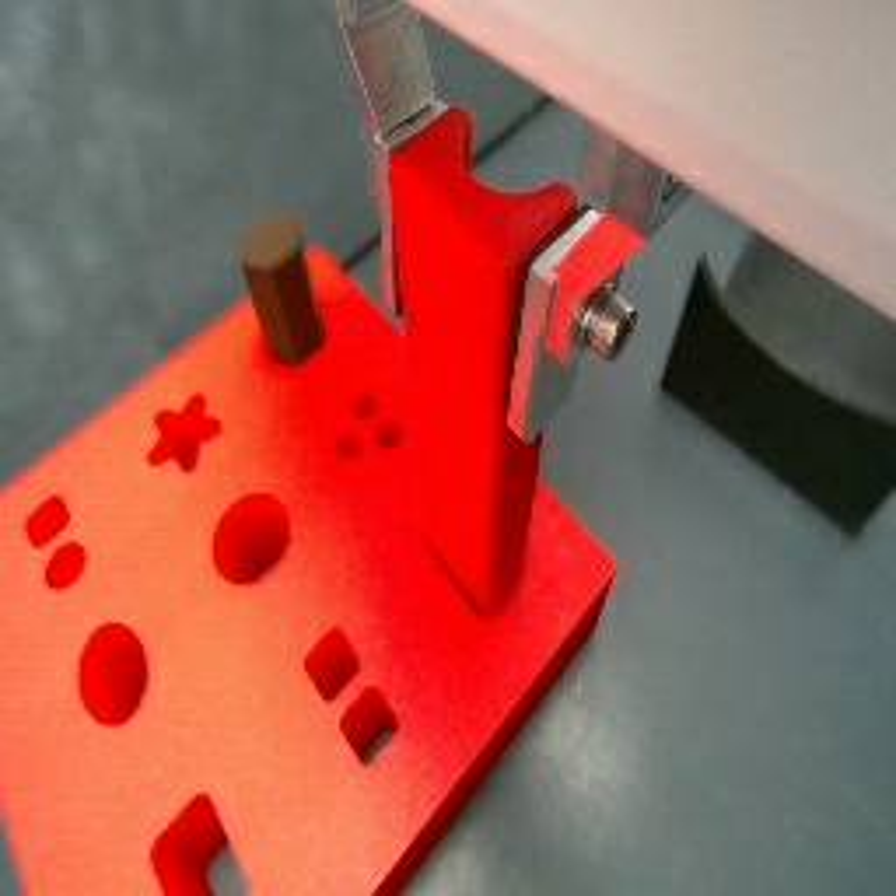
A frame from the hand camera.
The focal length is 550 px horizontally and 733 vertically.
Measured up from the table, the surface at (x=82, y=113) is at 10.8 centimetres.
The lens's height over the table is 26.9 centimetres.
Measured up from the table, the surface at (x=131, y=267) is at 5.7 centimetres.
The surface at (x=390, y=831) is 5.0 centimetres above the table.
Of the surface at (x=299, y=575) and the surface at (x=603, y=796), the surface at (x=299, y=575) is higher.
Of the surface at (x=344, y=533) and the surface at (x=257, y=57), the surface at (x=344, y=533) is lower.
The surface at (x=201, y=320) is 2.5 centimetres above the table.
